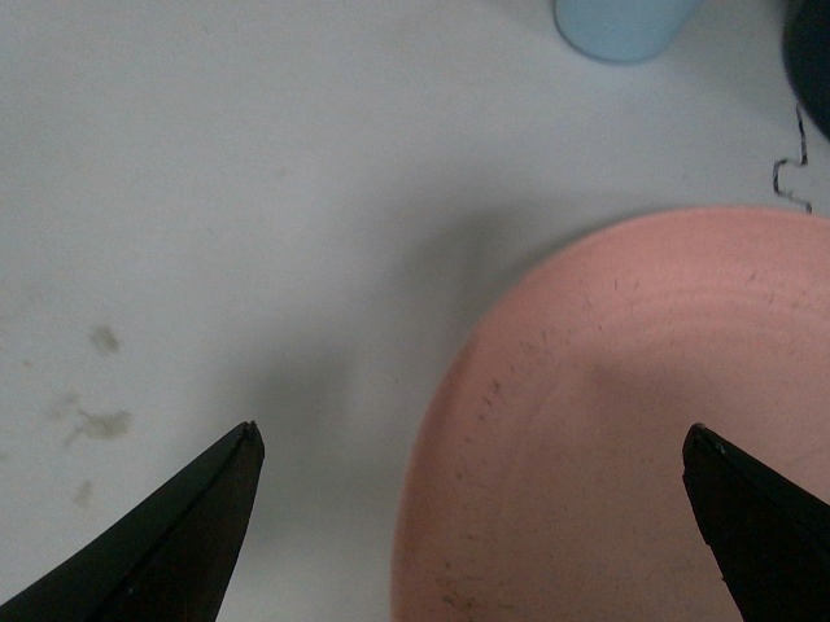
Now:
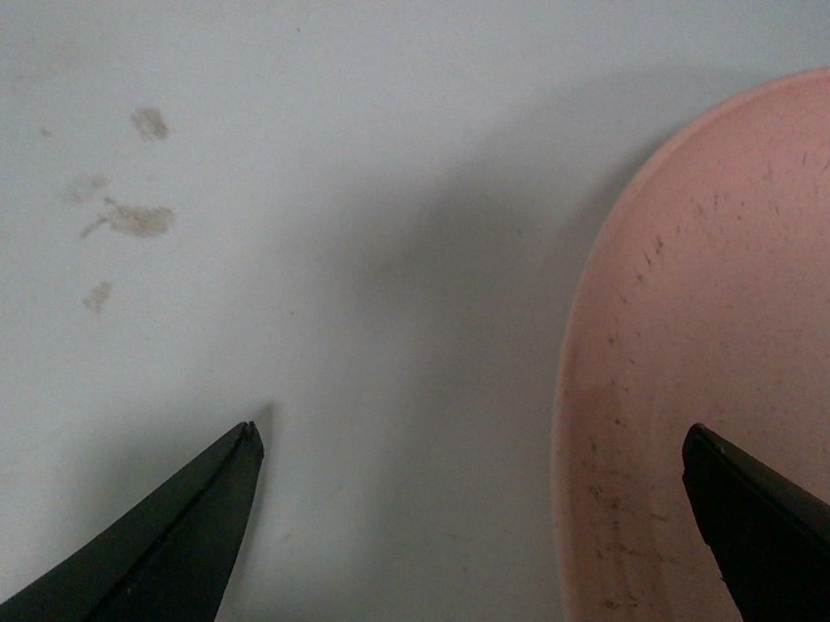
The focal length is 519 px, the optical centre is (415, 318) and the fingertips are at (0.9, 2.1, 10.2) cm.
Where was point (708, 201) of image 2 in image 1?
[537, 337]
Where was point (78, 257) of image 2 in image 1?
[65, 464]
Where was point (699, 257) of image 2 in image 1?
[534, 386]
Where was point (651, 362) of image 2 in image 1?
[497, 482]
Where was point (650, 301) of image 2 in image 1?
[492, 435]
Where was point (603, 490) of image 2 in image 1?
[458, 594]
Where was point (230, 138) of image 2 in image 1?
[167, 341]
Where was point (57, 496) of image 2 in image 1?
out of view
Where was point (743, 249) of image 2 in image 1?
[572, 368]
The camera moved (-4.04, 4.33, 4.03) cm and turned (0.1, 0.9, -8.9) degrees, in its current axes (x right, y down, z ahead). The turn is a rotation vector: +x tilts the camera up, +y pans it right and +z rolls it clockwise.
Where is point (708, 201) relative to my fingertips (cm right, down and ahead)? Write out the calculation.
Same point in image 1: (537, 337)
Lens distortion: small
Corrected for the turn = (537, 337) rotated by (-0.1, -0.9, 8.9) degrees = (524, 356)
Disparity in x = 524 - 708 = -184 px
Pixels from centre = 524 - 415 = 109 px
Depth = (focal length * move right - pixels from centre * move ahead) / disparity = (519 * (-4.04) - 109 * 4.03) / (-184) = (-2096.76 - 439.27) / (-184) = -2536.03 / (-184) = 13.8 cm
Right of the camera = (x - centre x) * depth / focal length = (708 - 415) * 13.8 / 519 = 7.8 cm
Down from the camera = (y - centre y) * depth / focal length = (201 - 318) * 13.8 / 519 = -3.1 cm
Offset = (right, down, depth) - fingertips = (7.8, -3.1, 13.8) - (0.9, 2.1, 10.2) = (6.9, -5.2, 3.6) cm
Between the fingers? no
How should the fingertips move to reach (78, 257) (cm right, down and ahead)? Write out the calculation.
Same point in image 1: (65, 464)
Lens distortion: small
Corrected for the turn = (65, 464) rotated by (-0.1, -0.9, 8.9) degrees = (34, 409)
Disparity in y = 409 - 257 = 152 px
Pixels from centre = 409 - 318 = 91 px
Depth = (focal length * move down - pixels from centre * move ahead) / disparity = (519 * 4.33 - 91 * 4.03) / 152 = (2247.27 - 366.73) / 152 = 1880.54 / 152 = 12.4 cm
Right of the camera = (x - centre x) * depth / focal length = (78 - 415) * 12.4 / 519 = -8.1 cm
Down from the camera = (y - centre y) * depth / focal length = (257 - 318) * 12.4 / 519 = -1.5 cm
Offset = (right, down, depth) - fingertips = (-8.1, -1.5, 12.4) - (0.9, 2.1, 10.2) = (-9.0, -3.6, 2.2) cm
Between the fingers? no
